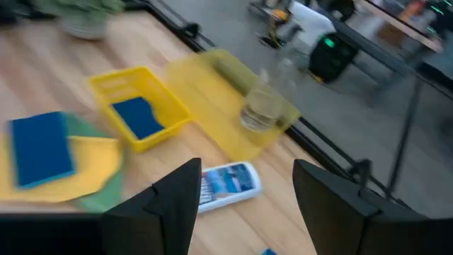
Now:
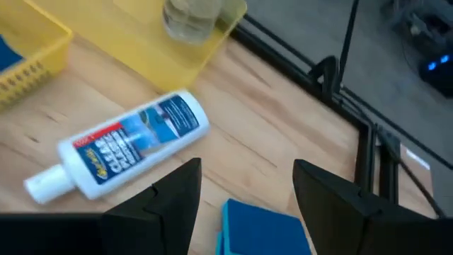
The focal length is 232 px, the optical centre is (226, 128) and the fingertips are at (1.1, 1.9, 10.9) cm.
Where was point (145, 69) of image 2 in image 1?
[225, 144]
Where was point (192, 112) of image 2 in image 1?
[251, 176]
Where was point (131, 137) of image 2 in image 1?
[211, 183]
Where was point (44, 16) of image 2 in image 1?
[181, 106]
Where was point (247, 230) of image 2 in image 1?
out of view
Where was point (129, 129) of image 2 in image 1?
[211, 178]
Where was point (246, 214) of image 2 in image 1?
out of view
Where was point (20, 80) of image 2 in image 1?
[158, 138]
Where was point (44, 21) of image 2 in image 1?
[179, 109]
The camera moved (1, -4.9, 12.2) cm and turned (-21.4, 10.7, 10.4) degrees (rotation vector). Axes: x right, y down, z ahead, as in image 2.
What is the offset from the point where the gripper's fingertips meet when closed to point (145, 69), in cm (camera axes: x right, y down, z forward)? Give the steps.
Match in image 1: (225, 144)
Lens distortion: small
Corrected for the turn = (225, 144) rotated by (21.4, -10.7, -10.4) degrees = (175, 59)
Disparity in x = 175 - 145 = 30 px
Pixels from centre = 175 - 226 = -51 px
Depth = (focal length * move right - pixels from centre * move ahead) / disparity = (232 * 1 - (-51) * 12.2) / 30 = (232 - (-622.2)) / 30 = 854.2 / 30 = 28.5 cm
Right of the camera ~ -10.0 cm
Down from the camera ~ -7.4 cm
From the fingertips = (right, down, depth) - fingertips = (-10.0, -7.4, 28.5) - (1.1, 1.9, 10.9) = (-11.1, -9.3, 17.6) cm
Between the fingers? no
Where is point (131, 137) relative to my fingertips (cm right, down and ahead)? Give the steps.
Match in image 1: (211, 183)
Lens distortion: small
Corrected for the turn = (211, 183) rotated by (21.4, -10.7, -10.4) degrees = (169, 102)
Disparity in x = 169 - 131 = 38 px
Pixels from centre = 169 - 226 = -57 px
Depth = (focal length * move right - pixels from centre * move ahead) / disparity = (232 * 1 - (-57) * 12.2) / 38 = (232 - (-695.4)) / 38 = 927.4 / 38 = 24.4 cm
Right of the camera = (x - centre x) * depth / focal length = (131 - 226) * 24.4 / 232 = -10.0 cm
Down from the camera = (y - centre y) * depth / focal length = (137 - 128) * 24.4 / 232 = 0.9 cm
From the fingertips = (right, down, depth) - fingertips = (-10.0, 0.9, 24.4) - (1.1, 1.9, 10.9) = (-11.1, -1.0, 13.5) cm
Between the fingers? no
